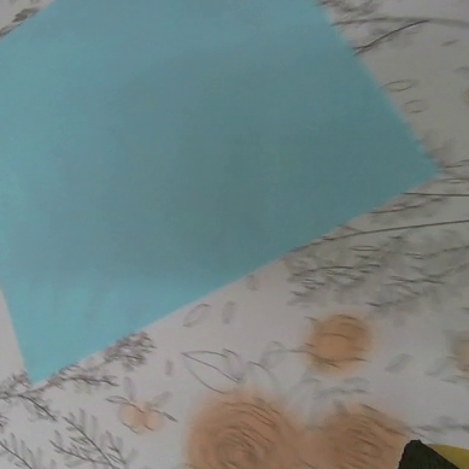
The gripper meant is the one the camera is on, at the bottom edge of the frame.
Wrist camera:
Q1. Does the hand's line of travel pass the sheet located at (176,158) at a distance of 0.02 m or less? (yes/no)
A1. No

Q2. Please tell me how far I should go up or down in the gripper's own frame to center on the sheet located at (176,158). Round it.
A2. Move 0.04 m up.

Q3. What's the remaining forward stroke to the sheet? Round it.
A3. I'd say 0.15 m.

